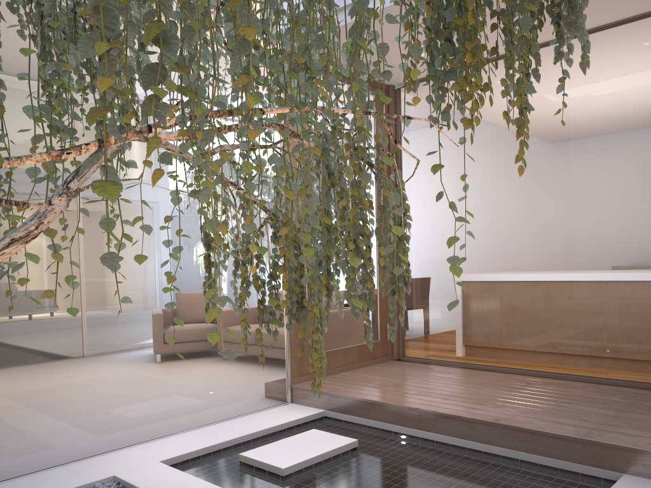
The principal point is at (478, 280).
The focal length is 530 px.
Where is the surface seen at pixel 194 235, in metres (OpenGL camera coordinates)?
(-1.79, 0.28, -3.39)

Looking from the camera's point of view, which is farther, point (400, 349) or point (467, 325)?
point (400, 349)

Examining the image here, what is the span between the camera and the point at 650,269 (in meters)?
3.53

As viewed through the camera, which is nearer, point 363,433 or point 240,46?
point 240,46

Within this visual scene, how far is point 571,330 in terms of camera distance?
3.88 m

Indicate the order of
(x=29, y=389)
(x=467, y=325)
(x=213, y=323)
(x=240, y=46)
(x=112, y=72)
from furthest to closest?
(x=467, y=325) → (x=213, y=323) → (x=29, y=389) → (x=240, y=46) → (x=112, y=72)

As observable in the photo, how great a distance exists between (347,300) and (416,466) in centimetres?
166

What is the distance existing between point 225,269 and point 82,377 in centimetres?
178

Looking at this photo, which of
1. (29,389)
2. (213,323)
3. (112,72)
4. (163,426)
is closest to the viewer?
(112,72)

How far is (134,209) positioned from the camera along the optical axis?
310 cm

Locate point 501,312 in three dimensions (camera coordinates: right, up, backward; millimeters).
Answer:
(210, -259, -4221)

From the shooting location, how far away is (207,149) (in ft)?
5.89

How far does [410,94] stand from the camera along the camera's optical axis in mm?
4684

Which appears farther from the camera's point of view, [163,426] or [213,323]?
[213,323]

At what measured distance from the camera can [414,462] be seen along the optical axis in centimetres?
286

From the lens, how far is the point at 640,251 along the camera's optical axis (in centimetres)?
357

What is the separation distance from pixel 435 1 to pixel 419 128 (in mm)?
3596

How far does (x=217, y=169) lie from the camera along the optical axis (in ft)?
2.12

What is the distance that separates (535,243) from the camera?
4021 mm

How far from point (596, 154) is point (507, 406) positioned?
1.82 m

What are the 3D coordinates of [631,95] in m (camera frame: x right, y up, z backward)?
(1.01, 1.23, -3.56)

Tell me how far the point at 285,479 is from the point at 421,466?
683 mm

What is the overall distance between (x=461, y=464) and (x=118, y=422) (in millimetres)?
1986
